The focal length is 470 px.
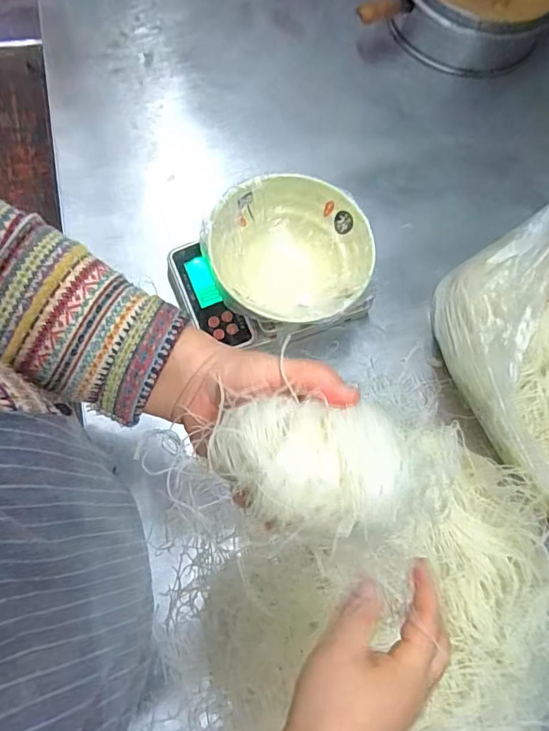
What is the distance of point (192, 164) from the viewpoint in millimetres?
657

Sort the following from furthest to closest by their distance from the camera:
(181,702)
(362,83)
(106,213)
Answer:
(362,83)
(106,213)
(181,702)

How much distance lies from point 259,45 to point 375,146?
0.23 meters

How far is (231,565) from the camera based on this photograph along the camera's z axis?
47.9 cm

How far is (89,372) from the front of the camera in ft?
0.95

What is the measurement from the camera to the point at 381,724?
0.808 ft

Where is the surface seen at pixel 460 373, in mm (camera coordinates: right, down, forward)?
(201, 16, 542)

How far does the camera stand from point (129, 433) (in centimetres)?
51.6

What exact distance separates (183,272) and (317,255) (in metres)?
0.16

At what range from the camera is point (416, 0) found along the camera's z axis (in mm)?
731

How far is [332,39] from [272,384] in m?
0.68

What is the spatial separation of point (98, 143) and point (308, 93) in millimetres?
300

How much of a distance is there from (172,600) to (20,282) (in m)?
0.35

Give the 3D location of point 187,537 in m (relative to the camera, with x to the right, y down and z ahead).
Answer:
(-0.099, 0.192, 0.486)

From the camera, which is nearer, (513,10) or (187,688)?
(187,688)

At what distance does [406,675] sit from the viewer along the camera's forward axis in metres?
0.26

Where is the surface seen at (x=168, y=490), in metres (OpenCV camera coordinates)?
(-0.123, 0.145, 0.503)

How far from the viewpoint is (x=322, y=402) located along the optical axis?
0.26 m

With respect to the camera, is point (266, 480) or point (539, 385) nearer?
point (266, 480)

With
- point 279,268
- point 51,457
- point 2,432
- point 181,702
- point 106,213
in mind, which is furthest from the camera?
point 106,213

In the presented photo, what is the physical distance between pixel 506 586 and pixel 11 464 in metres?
0.45

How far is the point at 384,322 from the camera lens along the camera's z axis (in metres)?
0.62

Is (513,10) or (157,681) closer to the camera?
(157,681)
